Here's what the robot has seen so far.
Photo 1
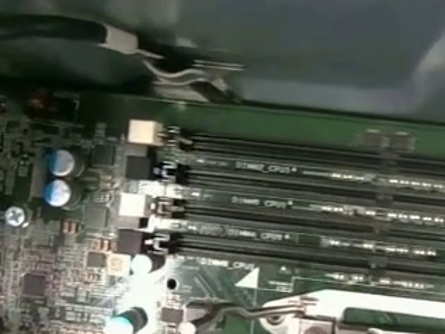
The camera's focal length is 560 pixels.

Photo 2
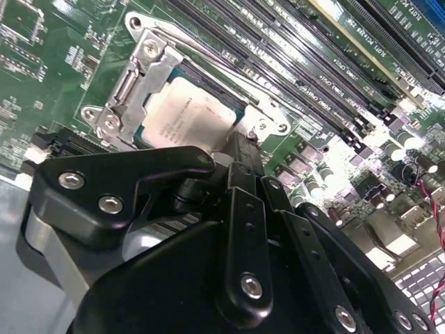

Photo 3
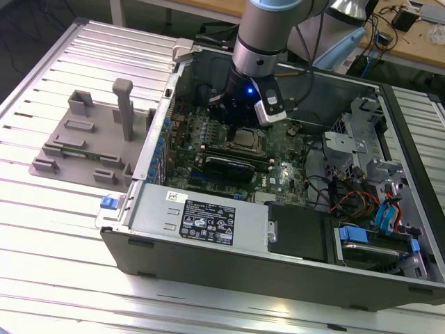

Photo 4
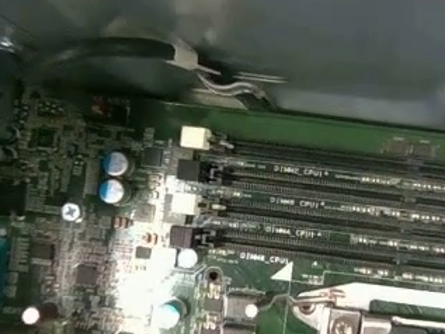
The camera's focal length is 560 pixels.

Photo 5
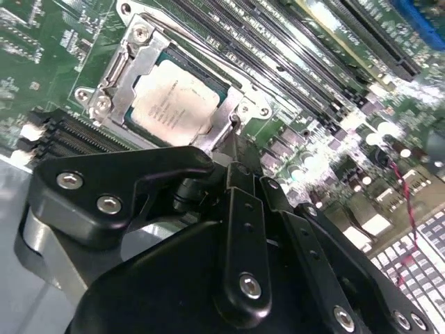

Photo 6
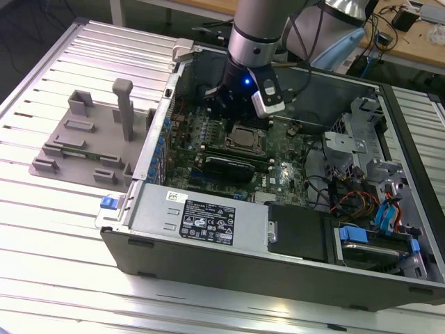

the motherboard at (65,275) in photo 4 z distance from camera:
19.4 centimetres
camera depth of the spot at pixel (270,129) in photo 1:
17.0 centimetres
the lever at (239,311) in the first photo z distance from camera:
16.8 centimetres
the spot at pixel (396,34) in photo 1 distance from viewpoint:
10.8 centimetres
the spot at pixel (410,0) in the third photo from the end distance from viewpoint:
9.5 centimetres
